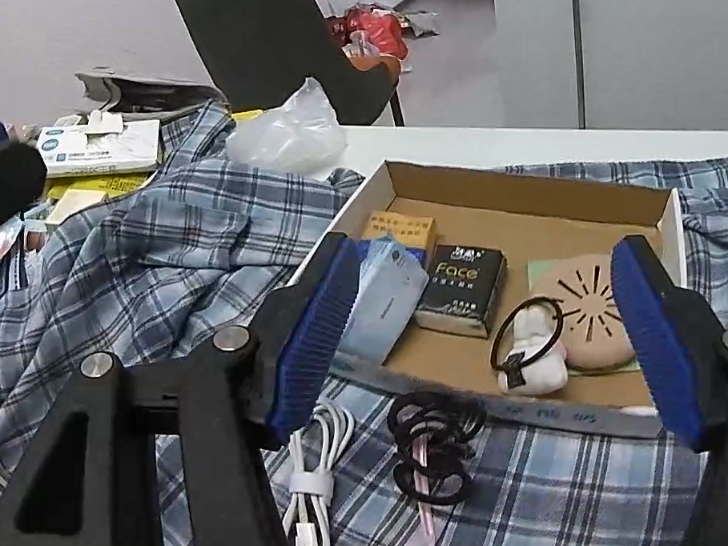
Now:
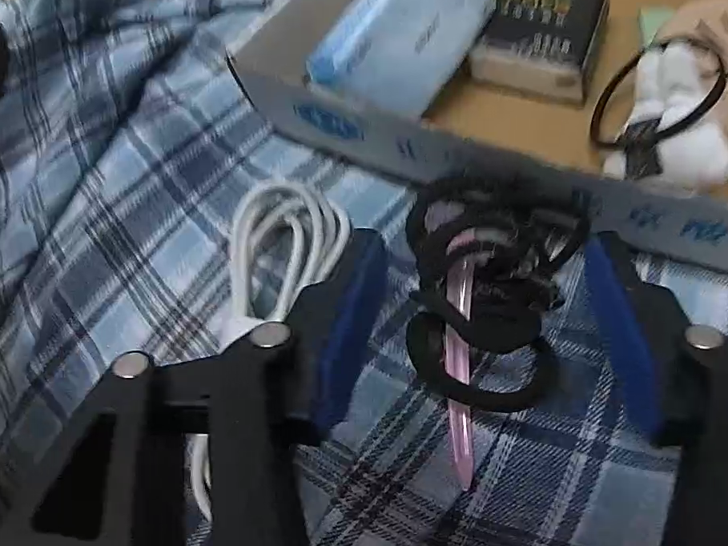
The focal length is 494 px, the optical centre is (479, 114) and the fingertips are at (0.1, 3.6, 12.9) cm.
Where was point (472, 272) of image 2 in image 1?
[425, 442]
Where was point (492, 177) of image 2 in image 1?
[431, 393]
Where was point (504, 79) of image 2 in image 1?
[437, 326]
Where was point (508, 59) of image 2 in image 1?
[438, 315]
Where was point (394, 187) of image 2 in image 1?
[377, 395]
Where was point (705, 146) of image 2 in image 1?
[549, 368]
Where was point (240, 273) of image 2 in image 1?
[298, 451]
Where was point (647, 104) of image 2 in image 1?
[520, 342]
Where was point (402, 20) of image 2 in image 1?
[371, 304]
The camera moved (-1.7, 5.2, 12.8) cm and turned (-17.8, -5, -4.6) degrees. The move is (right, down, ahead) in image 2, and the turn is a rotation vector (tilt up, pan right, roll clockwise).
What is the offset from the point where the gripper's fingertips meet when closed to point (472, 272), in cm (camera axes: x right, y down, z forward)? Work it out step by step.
Same point in image 1: (425, 442)
Lens distortion: too large to triangulate
Estimated depth ≈ 13.0 cm
Right of the camera = (x - centre x) · depth / focal length = (472 - 479) · 13.0 / 494 = -0.2 cm
Down from the camera = (y - centre y) · depth / focal length = (272 - 114) · 13.0 / 494 = 4.2 cm
Offset = (right, down, depth) - fingertips = (-0.2, 4.2, 13.0) - (0.1, 3.6, 12.9) = (-0.3, 0.6, 0.1) cm
Is that point where the fingertips would close? yes
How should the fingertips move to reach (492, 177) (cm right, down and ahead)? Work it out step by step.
Same point in image 1: (431, 393)
Lens distortion: too large to triangulate
Estimated depth ≈ 14.5 cm
Right of the camera = (x - centre x) · depth / focal length = (492 - 479) · 14.5 / 494 = 0.4 cm
Down from the camera = (y - centre y) · depth / focal length = (177 - 114) · 14.5 / 494 = 1.8 cm
Offset = (right, down, depth) - fingertips = (0.4, 1.8, 14.5) - (0.1, 3.6, 12.9) = (0.3, -1.8, 1.6) cm
Is that point where the fingertips would close? no
